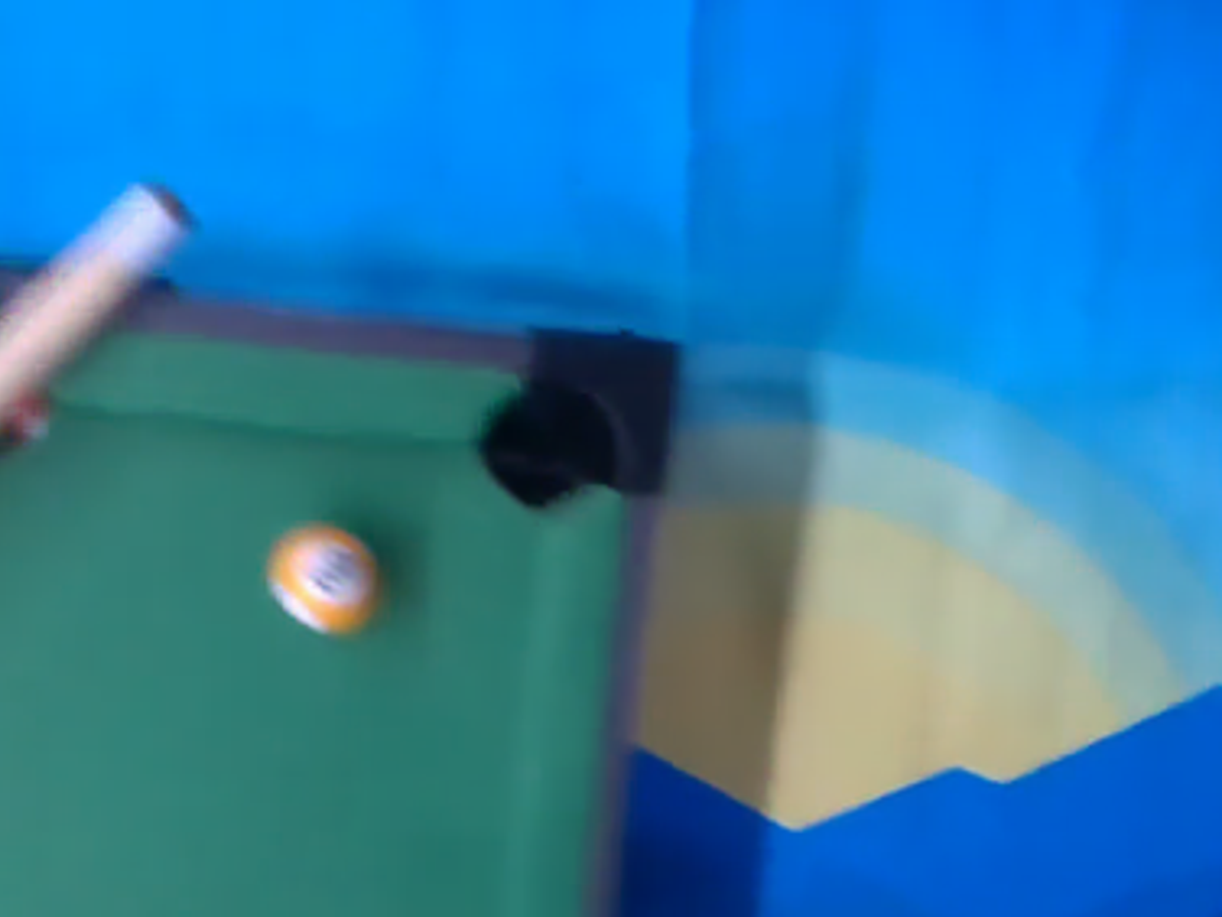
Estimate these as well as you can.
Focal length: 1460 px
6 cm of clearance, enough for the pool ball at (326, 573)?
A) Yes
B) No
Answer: A)
